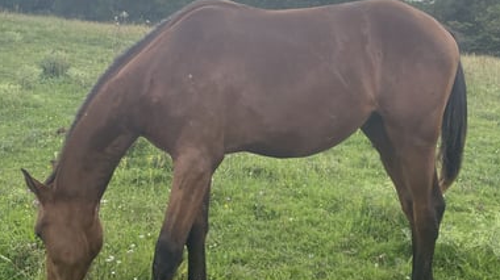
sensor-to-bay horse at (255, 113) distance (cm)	239
